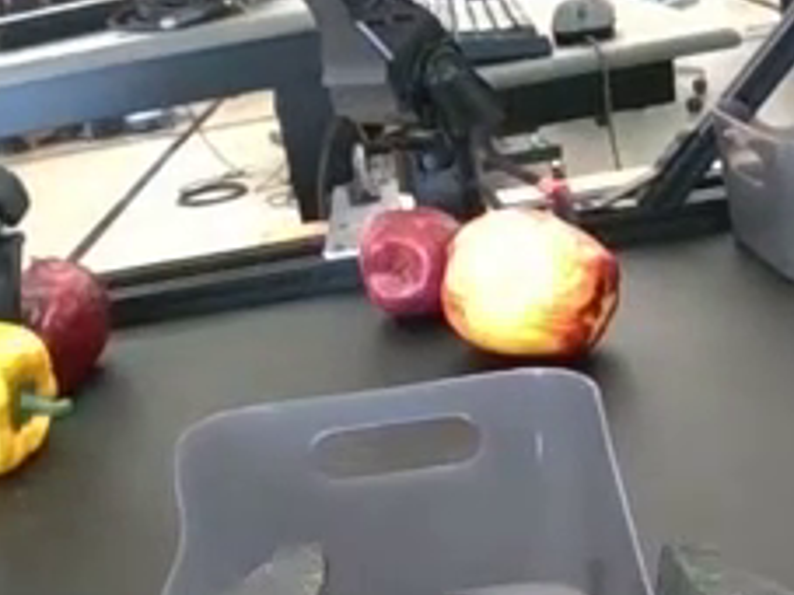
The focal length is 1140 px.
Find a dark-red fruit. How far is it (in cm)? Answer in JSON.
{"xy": [410, 236], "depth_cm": 65.2}
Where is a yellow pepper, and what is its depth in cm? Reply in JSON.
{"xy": [15, 400], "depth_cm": 56.8}
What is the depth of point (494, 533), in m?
0.413
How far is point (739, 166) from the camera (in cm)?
65.8
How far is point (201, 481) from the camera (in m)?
0.387
